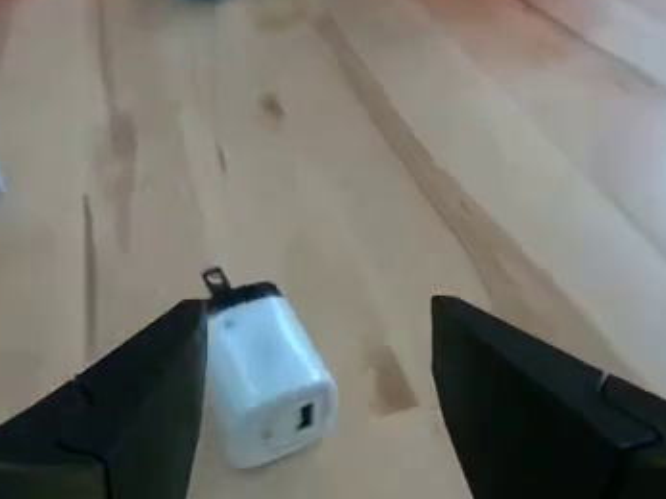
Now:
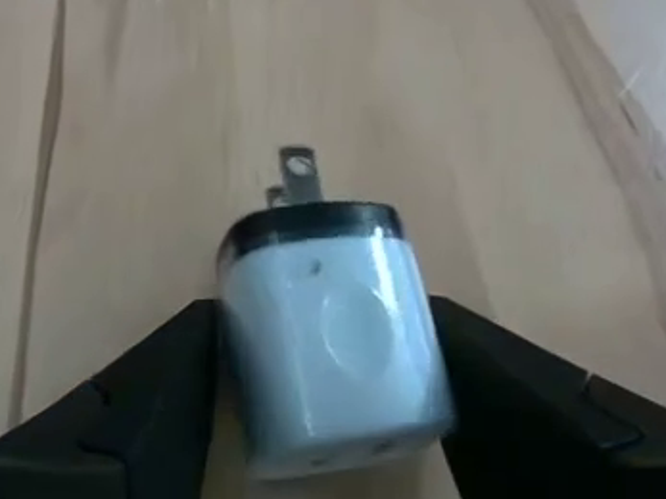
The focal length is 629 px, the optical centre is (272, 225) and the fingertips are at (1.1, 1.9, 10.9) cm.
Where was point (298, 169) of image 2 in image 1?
[215, 281]
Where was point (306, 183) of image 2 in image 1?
[221, 286]
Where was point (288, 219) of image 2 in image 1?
[215, 300]
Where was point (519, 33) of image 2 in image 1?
[388, 174]
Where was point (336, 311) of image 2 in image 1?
[244, 341]
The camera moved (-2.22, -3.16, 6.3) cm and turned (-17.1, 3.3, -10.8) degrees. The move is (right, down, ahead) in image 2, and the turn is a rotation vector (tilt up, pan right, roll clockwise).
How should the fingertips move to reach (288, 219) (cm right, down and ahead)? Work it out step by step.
In image 1: (215, 300)
Lens distortion: small
With the camera's turn undone = (215, 300) rotated by (17.1, -3.3, 10.8) degrees = (182, 96)
Shift in y = 96 − 219 = -123 px
Pixels from centre = 96 − 225 = -129 px
Depth = (focal length × move down − pixels from centre × move ahead) / shift = (629 × (-3.16) − (-129) × 6.3) / (-123) = (-1987.64 − (-812.7)) / (-123) = -1174.94 / (-123) = 9.6 cm
Right of the camera = (x − centre x) × depth / focal length = (288 − 272) × 9.6 / 629 = 0.2 cm
Down from the camera = (y − centre y) × depth / focal length = (219 − 225) × 9.6 / 629 = -0.1 cm
From the fingertips = (right, down, depth) − fingertips = (0.2, -0.1, 9.6) − (1.1, 1.9, 10.9) = (-0.9, -2.0, -1.3) cm
Between the fingers? no
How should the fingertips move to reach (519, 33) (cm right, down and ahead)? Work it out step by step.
In image 1: (388, 174)
Lens distortion: small
With the camera's turn undone = (388, 174) rotated by (17.1, -3.3, 10.8) degrees = (384, -2)
Shift in x = 384 − 519 = -135 px
Pixels from centre = 384 − 272 = 112 px
Depth = (focal length × move right − pixels from centre × move ahead) / shift = (629 × (-2.22) − 112 × 6.3) / (-135) = (-1396.38 − 705.6) / (-135) = -2101.98 / (-135) = 15.6 cm
Right of the camera = (x − centre x) × depth / focal length = (519 − 272) × 15.6 / 629 = 6.1 cm
Down from the camera = (y − centre y) × depth / focal length = (33 − 225) × 15.6 / 629 = -4.8 cm
From the fingertips = (right, down, depth) − fingertips = (6.1, -4.8, 15.6) − (1.1, 1.9, 10.9) = (5.0, -6.7, 4.7) cm
Between the fingers? no
